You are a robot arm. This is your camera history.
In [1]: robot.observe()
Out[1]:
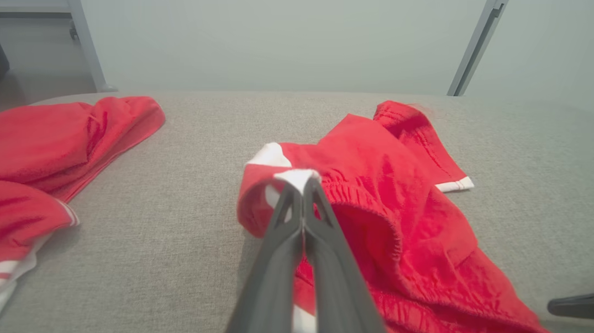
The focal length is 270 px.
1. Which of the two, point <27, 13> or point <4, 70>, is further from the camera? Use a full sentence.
Between point <27, 13> and point <4, 70>, the one lying at greater depth is point <27, 13>.
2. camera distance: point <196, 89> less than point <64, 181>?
No.
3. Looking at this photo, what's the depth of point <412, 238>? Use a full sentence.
The camera depth at point <412, 238> is 187 millimetres.
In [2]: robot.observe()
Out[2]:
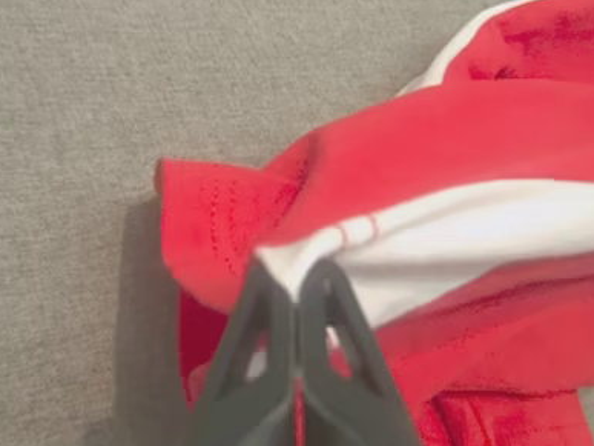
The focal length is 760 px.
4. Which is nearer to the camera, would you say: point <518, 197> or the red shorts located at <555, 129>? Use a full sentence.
Comparing point <518, 197> with the red shorts located at <555, 129>, the nearer to the camera is point <518, 197>.
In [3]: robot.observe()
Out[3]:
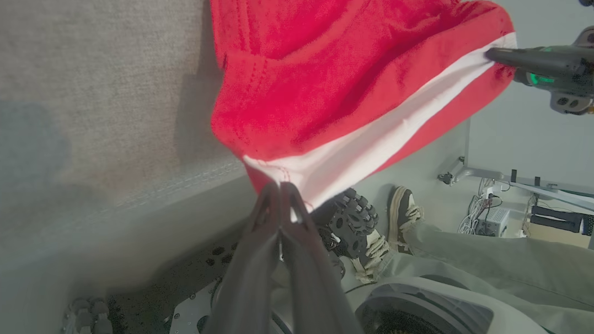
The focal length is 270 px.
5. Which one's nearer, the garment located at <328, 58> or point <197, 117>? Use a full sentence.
Looking at the garment located at <328, 58> and point <197, 117>, what sits nearer the lens is point <197, 117>.
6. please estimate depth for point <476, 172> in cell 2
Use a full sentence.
Point <476, 172> in cell 2 appears at a camera distance of 195 millimetres.
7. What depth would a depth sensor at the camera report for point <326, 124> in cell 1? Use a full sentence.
The image puts point <326, 124> in cell 1 at a depth of 339 millimetres.
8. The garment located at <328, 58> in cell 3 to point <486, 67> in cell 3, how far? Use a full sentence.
The garment located at <328, 58> in cell 3 and point <486, 67> in cell 3 sit about 172 millimetres from each other.
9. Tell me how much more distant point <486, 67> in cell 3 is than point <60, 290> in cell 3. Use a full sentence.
Depth-wise, point <486, 67> in cell 3 exceeds point <60, 290> in cell 3 by 123 millimetres.
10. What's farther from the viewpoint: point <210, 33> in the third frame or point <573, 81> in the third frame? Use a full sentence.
As for point <210, 33> in the third frame and point <573, 81> in the third frame, the farther away is point <573, 81> in the third frame.
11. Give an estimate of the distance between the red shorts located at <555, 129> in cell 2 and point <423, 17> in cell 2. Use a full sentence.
As the crow flies, the red shorts located at <555, 129> in cell 2 to point <423, 17> in cell 2 is 90 millimetres.
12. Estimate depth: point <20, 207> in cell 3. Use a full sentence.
Point <20, 207> in cell 3 lies at roughly 101 millimetres from the camera.
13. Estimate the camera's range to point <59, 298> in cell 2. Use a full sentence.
The distance between the lens and point <59, 298> in cell 2 is 179 millimetres.
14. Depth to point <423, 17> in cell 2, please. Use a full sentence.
In camera coordinates, point <423, 17> in cell 2 has a depth of 296 millimetres.
